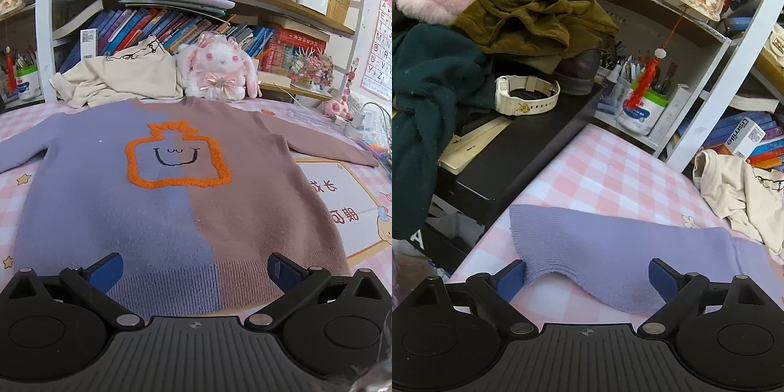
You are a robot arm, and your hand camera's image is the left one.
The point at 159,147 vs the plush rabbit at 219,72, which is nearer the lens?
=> The point at 159,147 is nearer the lens.
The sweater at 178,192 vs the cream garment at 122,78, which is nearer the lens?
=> The sweater is nearer the lens.
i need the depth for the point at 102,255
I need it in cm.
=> I'd say 19.0cm.
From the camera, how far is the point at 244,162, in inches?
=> I'd estimate 12.8in.
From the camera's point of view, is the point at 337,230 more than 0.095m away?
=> Yes.
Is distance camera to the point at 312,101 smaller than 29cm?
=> No.
